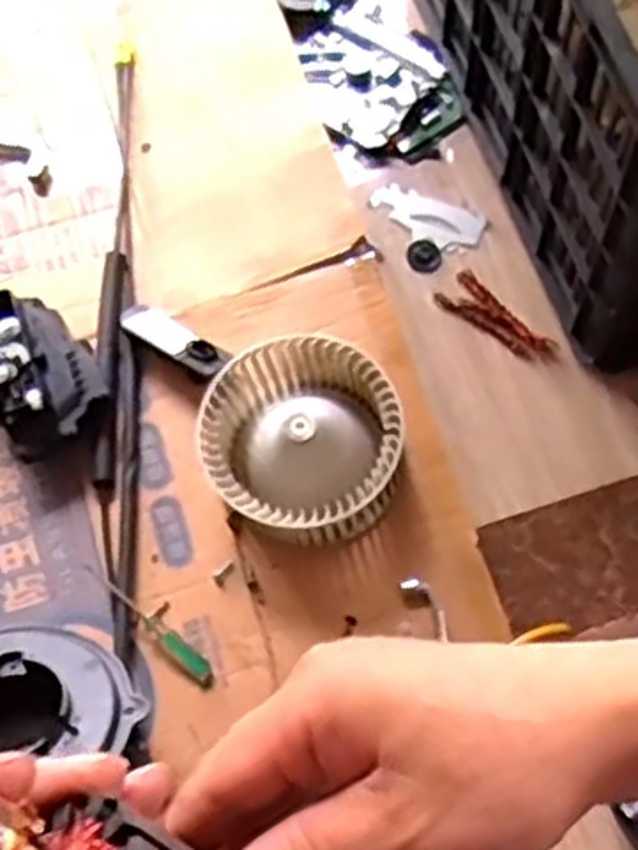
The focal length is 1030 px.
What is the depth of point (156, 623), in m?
0.740
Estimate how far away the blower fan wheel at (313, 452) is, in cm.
76.7
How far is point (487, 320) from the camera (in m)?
0.865
